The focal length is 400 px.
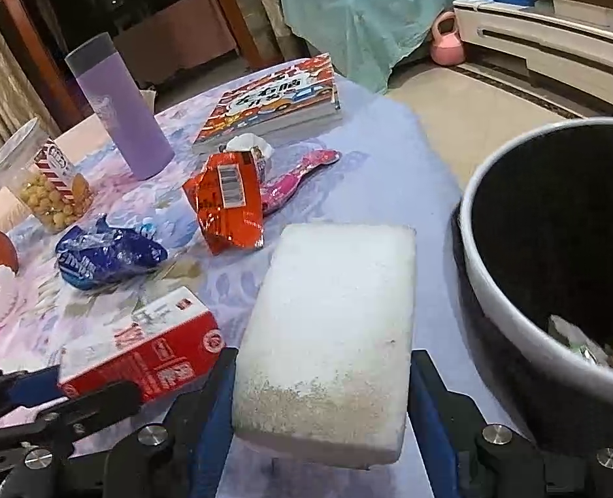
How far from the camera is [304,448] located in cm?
9.7

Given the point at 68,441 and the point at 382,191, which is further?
the point at 382,191

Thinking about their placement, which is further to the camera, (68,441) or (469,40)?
(469,40)

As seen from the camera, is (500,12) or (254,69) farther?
(254,69)

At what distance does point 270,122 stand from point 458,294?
0.281 meters

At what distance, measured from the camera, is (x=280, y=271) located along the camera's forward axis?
0.435ft

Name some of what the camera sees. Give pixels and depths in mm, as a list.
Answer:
- TV cabinet (607, 53): 841 mm
- white foam block (332, 328): 113 mm
- pink wrapper (300, 174): 329 mm

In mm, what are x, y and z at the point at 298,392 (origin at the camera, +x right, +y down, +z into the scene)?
(-2, 38, 102)

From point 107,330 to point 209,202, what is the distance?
114mm

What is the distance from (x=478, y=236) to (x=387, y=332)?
0.335 feet

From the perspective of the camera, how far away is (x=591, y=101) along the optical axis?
105.5 centimetres

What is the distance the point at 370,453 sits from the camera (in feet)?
0.299

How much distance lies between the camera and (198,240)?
319mm

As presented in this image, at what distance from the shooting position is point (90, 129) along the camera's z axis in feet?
5.750

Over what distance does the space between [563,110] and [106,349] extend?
1.460 metres

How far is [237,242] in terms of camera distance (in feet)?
0.869

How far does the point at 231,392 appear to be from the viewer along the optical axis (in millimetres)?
104

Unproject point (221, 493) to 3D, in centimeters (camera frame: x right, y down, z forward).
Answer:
(-3.9, 11.1, 15.6)
